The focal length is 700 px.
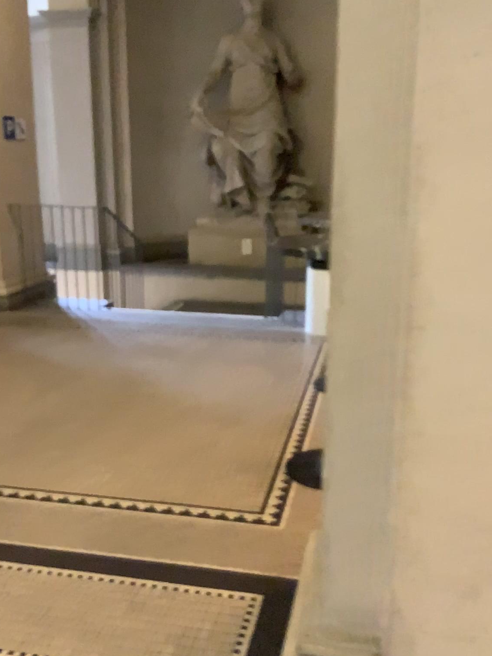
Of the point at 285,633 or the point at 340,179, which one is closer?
the point at 340,179

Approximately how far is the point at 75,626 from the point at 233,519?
33.0 inches

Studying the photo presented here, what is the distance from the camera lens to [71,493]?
125 inches

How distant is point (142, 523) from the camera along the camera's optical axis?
9.56ft

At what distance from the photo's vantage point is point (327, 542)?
5.88 feet

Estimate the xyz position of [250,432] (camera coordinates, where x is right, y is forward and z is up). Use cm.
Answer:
(2, 383, -57)

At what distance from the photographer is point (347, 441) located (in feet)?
5.62

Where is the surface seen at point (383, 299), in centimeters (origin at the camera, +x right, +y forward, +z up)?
(32, 162, 7)

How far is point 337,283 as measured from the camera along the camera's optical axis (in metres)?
1.64

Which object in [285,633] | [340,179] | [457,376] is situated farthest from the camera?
[285,633]

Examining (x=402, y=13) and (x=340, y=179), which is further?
(x=340, y=179)

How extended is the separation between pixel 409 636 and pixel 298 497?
4.78 ft

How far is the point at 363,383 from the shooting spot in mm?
1680

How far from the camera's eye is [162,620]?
2.31 m

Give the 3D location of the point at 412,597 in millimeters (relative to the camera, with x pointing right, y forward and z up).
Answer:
(376, 1590, -609)

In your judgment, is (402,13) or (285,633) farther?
(285,633)

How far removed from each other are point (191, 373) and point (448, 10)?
3729mm

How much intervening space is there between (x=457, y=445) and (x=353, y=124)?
2.41 feet

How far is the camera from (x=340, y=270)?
64.2 inches

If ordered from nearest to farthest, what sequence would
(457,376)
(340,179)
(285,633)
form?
(457,376), (340,179), (285,633)

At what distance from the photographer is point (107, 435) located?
3810mm

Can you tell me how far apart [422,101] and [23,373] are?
401 centimetres

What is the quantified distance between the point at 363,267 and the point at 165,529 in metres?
1.68
